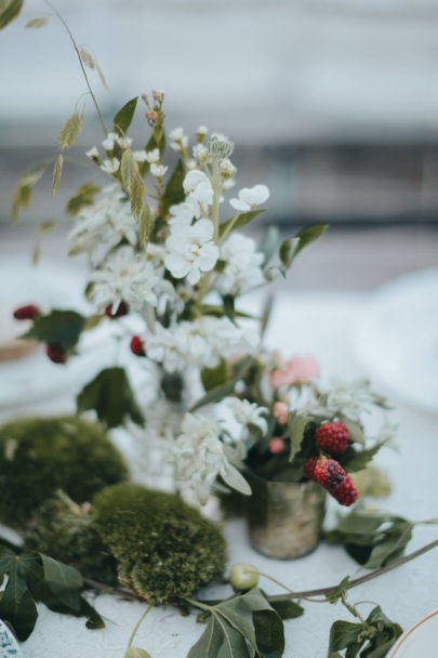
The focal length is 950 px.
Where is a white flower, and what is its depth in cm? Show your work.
Location: (203, 458)
Edge pixels: (184, 416), (241, 492)
Apparent span = √((241 − 184)² + (492 − 416)²) = 95 px
Physical span ≈ 6.8 cm
Depth = focal length × physical span ÷ apparent span = 950 × 6.8 ÷ 95 = 68.0 cm
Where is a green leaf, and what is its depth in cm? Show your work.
Location: (110, 398)
Edge pixels: (90, 382), (143, 422)
Apparent span = √((143 − 90)² + (422 − 382)²) = 66 px
Physical span ≈ 5.5 cm
Depth = focal length × physical span ÷ apparent span = 950 × 5.5 ÷ 66 = 79.2 cm
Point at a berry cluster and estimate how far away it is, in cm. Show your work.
Location: (331, 466)
Edge pixels: (326, 422), (340, 503)
Apparent span = √((340 − 326)² + (503 − 422)²) = 82 px
Physical span ≈ 5.6 cm
Depth = focal length × physical span ÷ apparent span = 950 × 5.6 ÷ 82 = 64.9 cm
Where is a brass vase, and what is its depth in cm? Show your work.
Location: (284, 516)
Edge pixels: (253, 473), (305, 554)
Apparent span = √((305 − 253)² + (554 − 473)²) = 96 px
Physical span ≈ 7.3 cm
Depth = focal length × physical span ÷ apparent span = 950 × 7.3 ÷ 96 = 72.2 cm
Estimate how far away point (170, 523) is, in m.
0.689
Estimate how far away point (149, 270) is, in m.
0.672
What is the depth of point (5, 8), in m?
0.611
